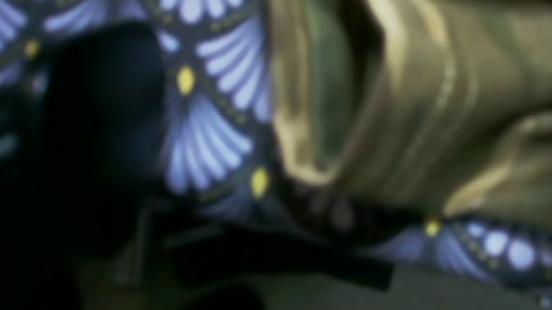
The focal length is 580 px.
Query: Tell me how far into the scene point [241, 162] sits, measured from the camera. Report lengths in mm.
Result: 134 mm
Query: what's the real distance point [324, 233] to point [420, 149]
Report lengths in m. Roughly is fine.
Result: 0.03 m
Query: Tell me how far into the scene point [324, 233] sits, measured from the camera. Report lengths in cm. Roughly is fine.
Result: 13 cm
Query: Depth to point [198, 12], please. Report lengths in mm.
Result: 133 mm
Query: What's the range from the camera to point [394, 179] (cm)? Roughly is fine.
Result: 12 cm
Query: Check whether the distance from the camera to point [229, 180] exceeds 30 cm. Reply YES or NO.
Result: NO
